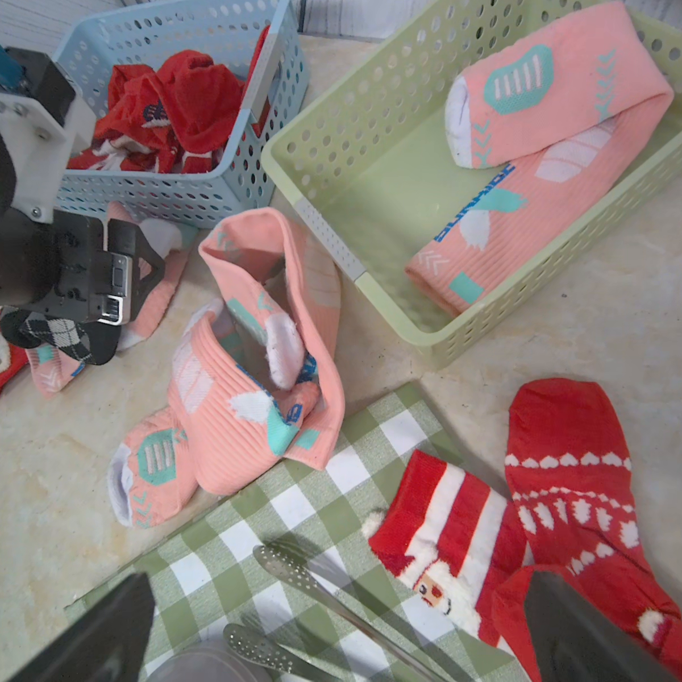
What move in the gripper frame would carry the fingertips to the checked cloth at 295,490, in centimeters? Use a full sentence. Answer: Go 3.5 centimeters to the left, 11.2 centimeters down and 14.5 centimeters forward.
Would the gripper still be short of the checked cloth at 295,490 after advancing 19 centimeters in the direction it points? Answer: nope
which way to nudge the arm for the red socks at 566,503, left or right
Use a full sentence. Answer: Measured against the claw, the red socks at 566,503 lie right.
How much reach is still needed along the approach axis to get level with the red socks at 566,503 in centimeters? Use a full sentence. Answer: For the fingertips to be even with the red socks at 566,503, the arm must advance 10.9 centimeters.
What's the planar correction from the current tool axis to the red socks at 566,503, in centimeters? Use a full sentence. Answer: Move the gripper 13.3 centimeters to the right and 8.5 centimeters down.
